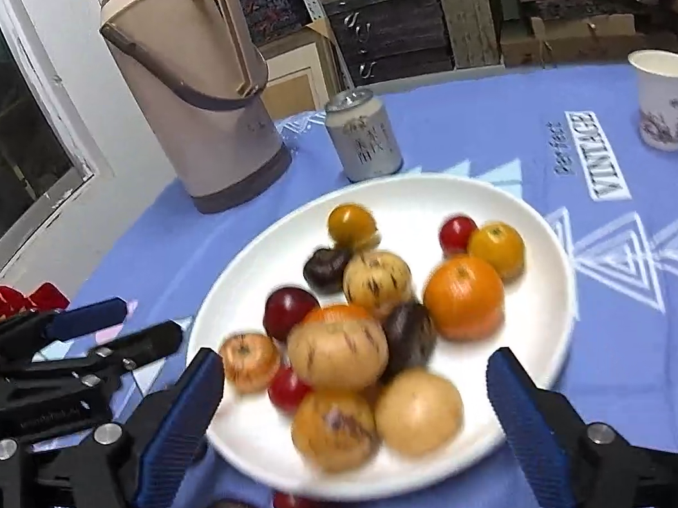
### Tell me the width of the orange at (465, 287) in the real world.
Around 46mm

### Which object has the greater depth, the orange at (465, 287) or the white oval plate?
The white oval plate

### What's the straight distance from the orange at (465, 287) over to the tan round fruit at (418, 412)?
Around 73mm

